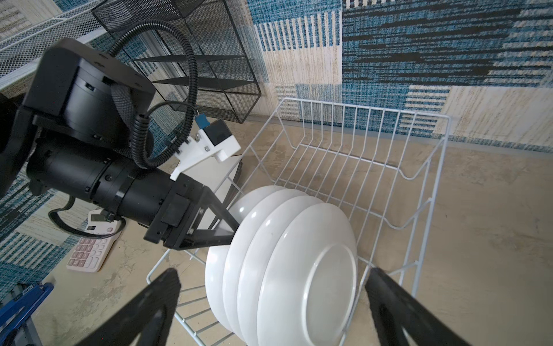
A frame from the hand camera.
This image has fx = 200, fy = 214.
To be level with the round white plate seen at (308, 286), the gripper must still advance 6.7 centimeters.
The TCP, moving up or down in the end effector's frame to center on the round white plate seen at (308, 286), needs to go 10.2 centimeters down.
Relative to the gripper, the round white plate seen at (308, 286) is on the right.
